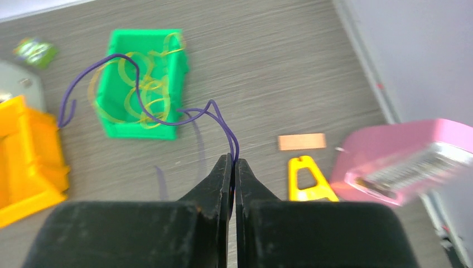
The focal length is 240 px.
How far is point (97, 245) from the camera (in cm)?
3.1
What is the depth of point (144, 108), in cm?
43.5
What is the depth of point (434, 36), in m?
0.348
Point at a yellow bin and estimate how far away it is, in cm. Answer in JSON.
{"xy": [33, 168], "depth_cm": 35.2}
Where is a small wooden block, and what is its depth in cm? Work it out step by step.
Pixel: (301, 142)
Opposite edges: (279, 143), (325, 140)
Size in pixels = √((325 - 279)² + (143 - 140)²) = 46 px
Physical size ≈ 7.7 cm
Depth = focal length × physical size / size in pixels = 240 × 7.7 / 46 = 40.2 cm
